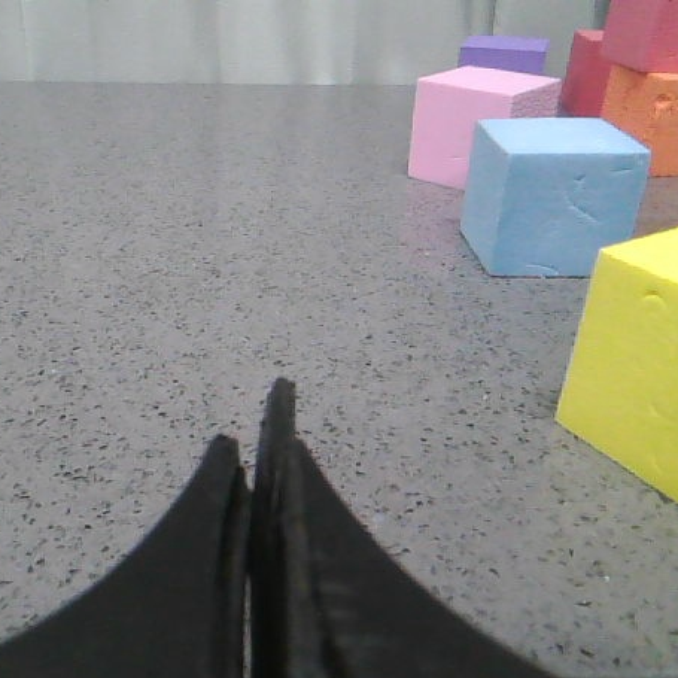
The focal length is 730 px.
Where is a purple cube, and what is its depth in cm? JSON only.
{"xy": [510, 52], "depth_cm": 53.5}
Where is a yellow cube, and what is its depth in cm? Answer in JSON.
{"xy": [653, 380], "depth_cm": 20.7}
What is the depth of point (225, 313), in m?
0.306
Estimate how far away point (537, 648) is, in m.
0.167
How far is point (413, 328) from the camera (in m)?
0.296
